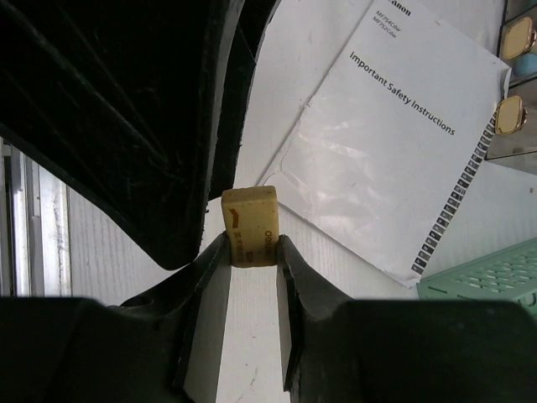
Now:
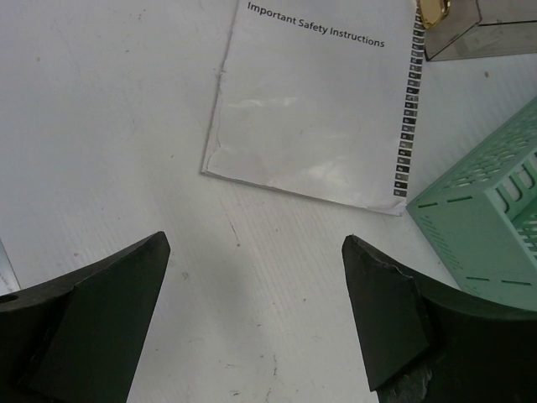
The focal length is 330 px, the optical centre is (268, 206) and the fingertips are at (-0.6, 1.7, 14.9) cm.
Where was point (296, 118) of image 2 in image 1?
[353, 170]
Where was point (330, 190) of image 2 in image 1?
[358, 243]
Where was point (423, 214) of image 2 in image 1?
[429, 294]
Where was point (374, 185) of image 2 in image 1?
[398, 254]
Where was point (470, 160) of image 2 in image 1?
[487, 263]
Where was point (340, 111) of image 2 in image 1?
[393, 178]
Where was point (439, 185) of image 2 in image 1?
[452, 274]
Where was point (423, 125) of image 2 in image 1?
[460, 218]
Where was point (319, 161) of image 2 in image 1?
[358, 215]
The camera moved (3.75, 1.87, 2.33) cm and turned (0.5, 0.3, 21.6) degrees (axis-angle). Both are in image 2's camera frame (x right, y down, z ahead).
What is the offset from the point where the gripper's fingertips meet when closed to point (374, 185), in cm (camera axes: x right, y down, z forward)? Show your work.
In image 1: (398, 254)
Lens distortion: small
Without the rotation = (398, 254) rotated by (-0.5, -0.3, -21.6) degrees = (405, 206)
Disparity in x = 405 - 374 = 31 px
Pixels from centre = 405 - 268 = 137 px
Depth = (focal length × move right - pixels from centre × move ahead) / disparity = (330 × 3.75 - 137 × 2.33) / 31 = (1237.5 - 319.21) / 31 = 918.29 / 31 = 29.6 cm
Right of the camera = (x - centre x) × depth / focal length = (374 - 268) × 29.6 / 330 = 9.5 cm
Down from the camera = (y - centre y) × depth / focal length = (185 - 206) × 29.6 / 330 = -1.9 cm
Offset = (right, down, depth) - fingertips = (9.5, -1.9, 29.6) - (-0.6, 1.7, 14.9) = (10.1, -3.6, 14.7) cm
Between the fingers? no
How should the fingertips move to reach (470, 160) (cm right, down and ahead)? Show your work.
In image 1: (487, 263)
Lens distortion: small
Without the rotation = (487, 263) rotated by (-0.5, -0.3, -21.6) degrees = (491, 182)
Disparity in y = 182 - 160 = 22 px
Pixels from centre = 182 - 206 = -24 px
Depth = (focal length × move down - pixels from centre × move ahead) / disparity = (330 × 1.87 - (-24) × 2.33) / 22 = (617.1 - (-55.92)) / 22 = 673.02 / 22 = 30.6 cm
Right of the camera ≈ 18.9 cm
Down from the camera ≈ -4.3 cm
Offset = (right, down, depth) - fingertips = (18.9, -4.3, 30.6) - (-0.6, 1.7, 14.9) = (19.5, -6.0, 15.7) cm
Between the fingers? no
